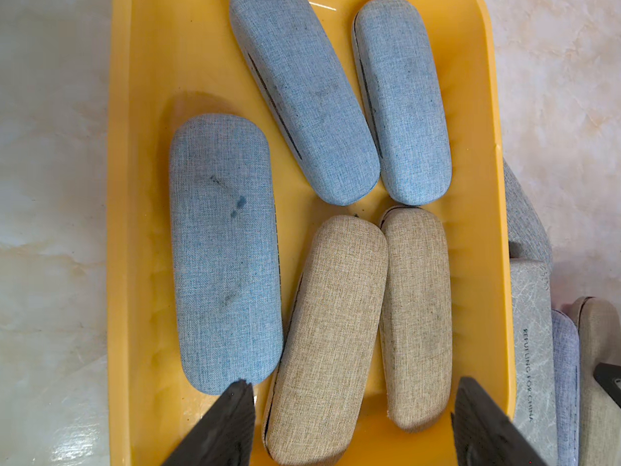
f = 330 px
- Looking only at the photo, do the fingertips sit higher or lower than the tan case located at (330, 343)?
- lower
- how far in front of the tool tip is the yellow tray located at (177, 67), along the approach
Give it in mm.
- 178 millimeters
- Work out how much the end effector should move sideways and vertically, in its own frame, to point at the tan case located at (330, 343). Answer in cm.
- left 1.0 centimeters, down 7.7 centimeters
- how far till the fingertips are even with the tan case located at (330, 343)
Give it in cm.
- 9.4 centimeters
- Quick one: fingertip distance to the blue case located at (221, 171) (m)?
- 0.144 meters
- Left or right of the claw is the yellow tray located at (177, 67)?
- left
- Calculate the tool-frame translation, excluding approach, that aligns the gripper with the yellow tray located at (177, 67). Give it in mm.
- left 113 millimeters, up 69 millimeters
